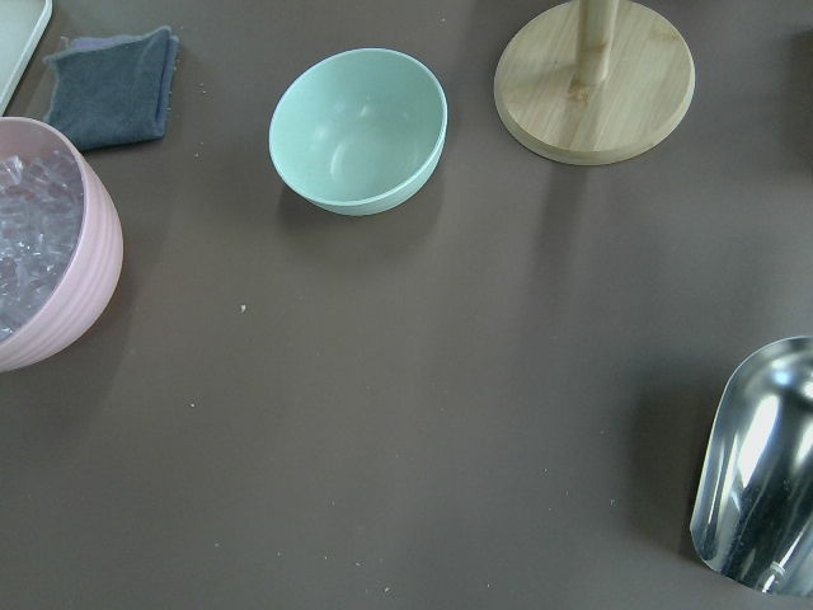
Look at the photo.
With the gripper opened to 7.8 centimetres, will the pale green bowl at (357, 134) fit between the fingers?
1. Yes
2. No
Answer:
2
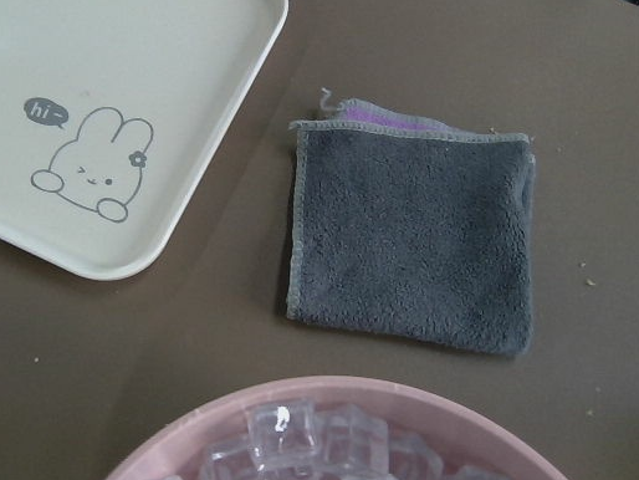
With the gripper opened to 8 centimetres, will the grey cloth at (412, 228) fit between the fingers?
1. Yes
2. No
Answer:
2
